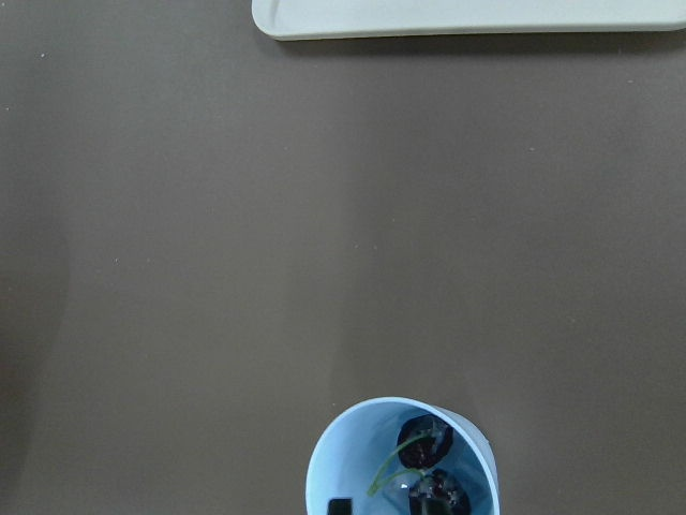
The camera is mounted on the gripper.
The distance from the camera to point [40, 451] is 37.8cm.
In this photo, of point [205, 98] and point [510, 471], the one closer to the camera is point [510, 471].
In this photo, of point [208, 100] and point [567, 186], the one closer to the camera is point [567, 186].
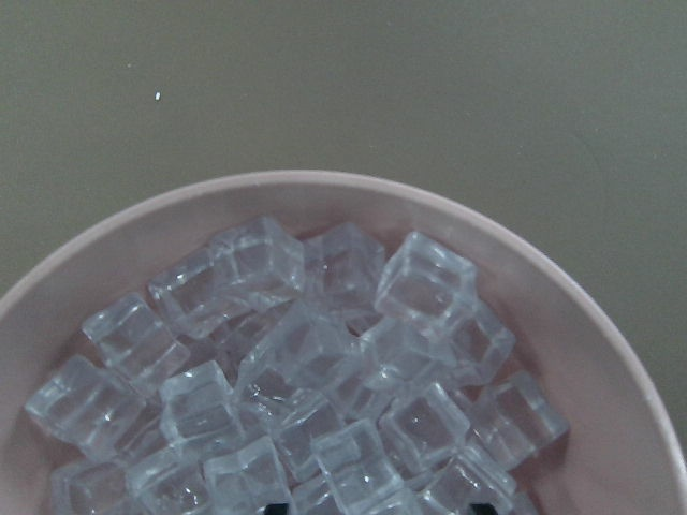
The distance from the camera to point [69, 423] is 15.1cm.
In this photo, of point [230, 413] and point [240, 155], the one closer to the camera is point [230, 413].
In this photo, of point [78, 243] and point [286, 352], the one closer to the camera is point [78, 243].
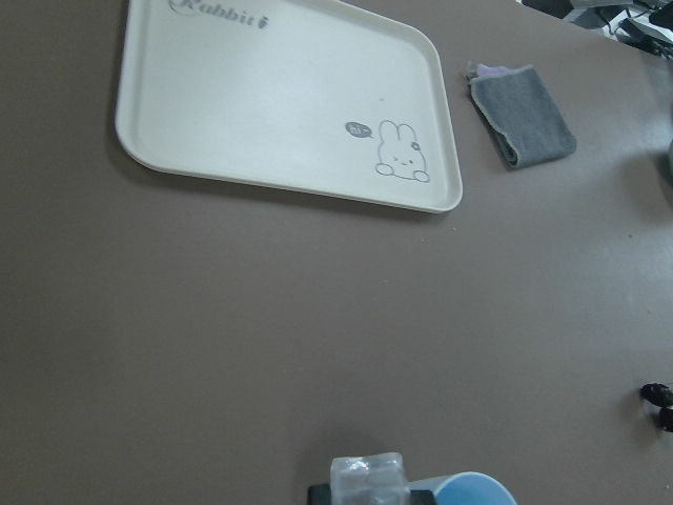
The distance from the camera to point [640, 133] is 72.6cm.
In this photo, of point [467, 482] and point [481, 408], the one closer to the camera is point [467, 482].
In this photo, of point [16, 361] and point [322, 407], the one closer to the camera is point [16, 361].
